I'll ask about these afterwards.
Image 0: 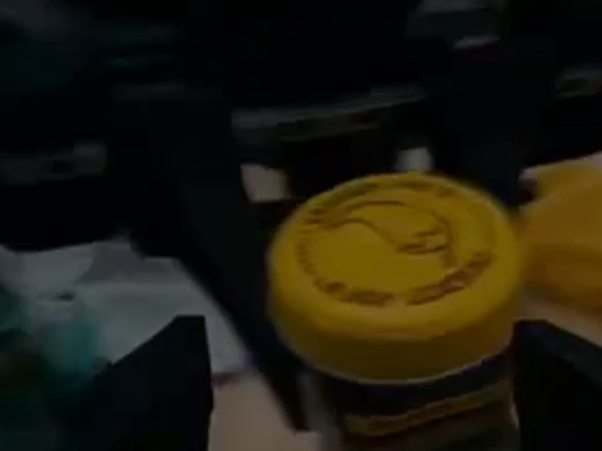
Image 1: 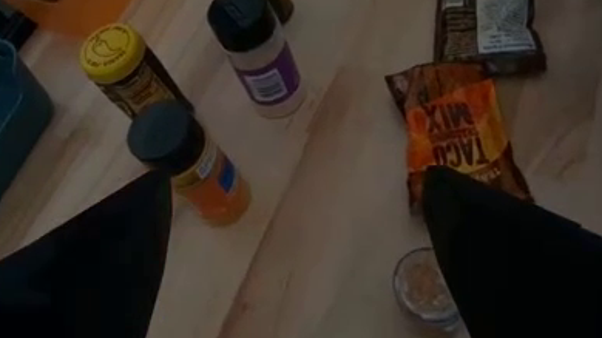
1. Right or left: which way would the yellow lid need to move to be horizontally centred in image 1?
right
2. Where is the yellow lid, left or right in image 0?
right
